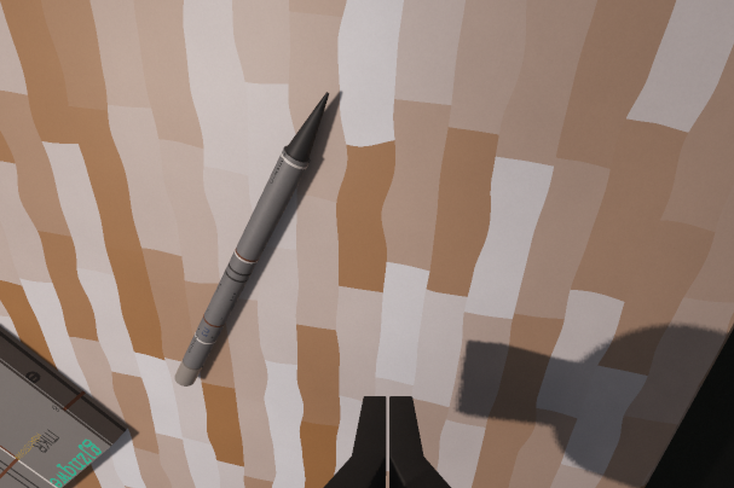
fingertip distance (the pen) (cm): 7.1
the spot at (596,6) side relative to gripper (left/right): right
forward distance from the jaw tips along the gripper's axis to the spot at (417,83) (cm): 4.2
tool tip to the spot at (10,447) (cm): 22.8
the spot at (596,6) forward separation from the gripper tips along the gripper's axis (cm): 3.5
